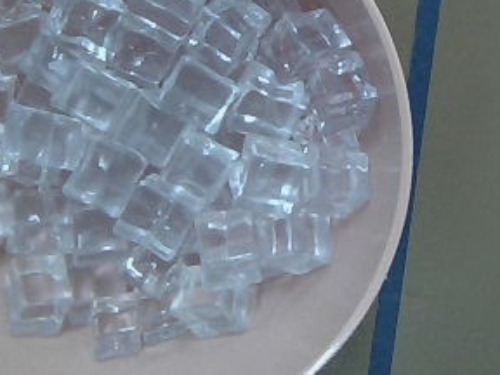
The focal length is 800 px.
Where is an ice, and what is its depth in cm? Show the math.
Location: (37, 283)
Edges: (39, 256), (39, 335)
Size in the image = 335 − 256 = 79 px
Physical size ≈ 3.1 cm
Depth = focal length × physical size ÷ size in the image = 800 × 3.1 ÷ 79 = 31.4 cm
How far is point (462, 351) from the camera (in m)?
0.363
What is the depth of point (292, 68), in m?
0.308
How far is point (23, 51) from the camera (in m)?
0.310
